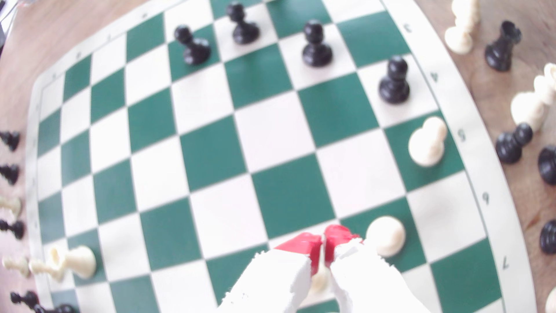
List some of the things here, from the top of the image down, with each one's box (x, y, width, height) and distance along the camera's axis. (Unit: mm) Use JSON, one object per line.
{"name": "green and white chessboard", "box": [26, 0, 510, 313], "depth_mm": 203}
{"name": "black chess piece", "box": [226, 1, 34, 44], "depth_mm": 204}
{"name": "black chess piece", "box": [302, 20, 31, 47], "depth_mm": 190}
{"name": "black chess piece", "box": [485, 21, 37, 51], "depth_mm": 170}
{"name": "black chess piece", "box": [174, 25, 37, 40], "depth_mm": 207}
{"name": "black chess piece", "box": [379, 55, 31, 49], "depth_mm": 175}
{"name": "white chess piece", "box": [510, 92, 36, 40], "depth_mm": 157}
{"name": "white chess piece", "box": [408, 117, 39, 50], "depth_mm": 160}
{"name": "black chess piece", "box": [495, 123, 38, 41], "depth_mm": 160}
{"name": "black chess piece", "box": [0, 131, 20, 20], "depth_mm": 232}
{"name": "black chess piece", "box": [0, 164, 19, 21], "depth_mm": 221}
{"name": "white chess piece", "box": [0, 196, 21, 23], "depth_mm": 216}
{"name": "white chess piece", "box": [365, 216, 41, 42], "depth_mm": 157}
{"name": "black chess piece", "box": [0, 220, 25, 20], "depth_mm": 205}
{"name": "white chess piece", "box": [29, 246, 67, 35], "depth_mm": 178}

